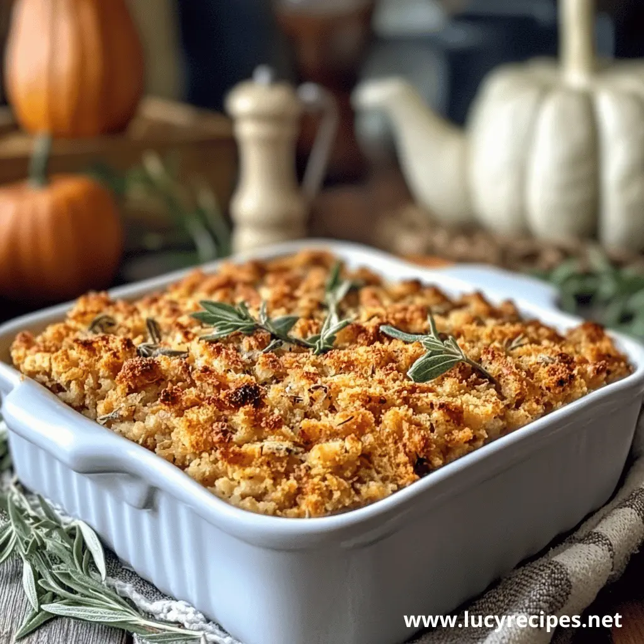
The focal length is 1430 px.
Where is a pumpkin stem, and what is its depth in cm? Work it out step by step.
Position in the image: (40, 160)
Edge pixels: (36, 187), (44, 134)
Size in pixels = sqrt((44 - 36)^2 + (187 - 134)^2) = 54 px
Actual size ≈ 3.9 cm
Depth = focal length * actual size / size in pixels = 1430 * 3.9 / 54 = 103.3 cm
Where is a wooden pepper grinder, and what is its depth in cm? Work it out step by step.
Position in the image: (275, 157)
Edge pixels: (265, 244), (283, 82)
Size in pixels = sqrt((283 - 265)^2 + (244 - 82)^2) = 163 px
Actual size ≈ 12.7 cm
Depth = focal length * actual size / size in pixels = 1430 * 12.7 / 163 = 111.4 cm
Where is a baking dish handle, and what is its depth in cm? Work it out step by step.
Position in the image: (505, 283)
Edge pixels: (435, 269), (558, 297)
Size in pixels = sqrt((558 - 435)^2 + (297 - 269)^2) = 126 px
Actual size ≈ 7.9 cm
Depth = focal length * actual size / size in pixels = 1430 * 7.9 / 126 = 89.7 cm
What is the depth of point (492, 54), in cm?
141.5
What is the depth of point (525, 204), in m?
1.124
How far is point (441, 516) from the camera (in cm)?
66.7
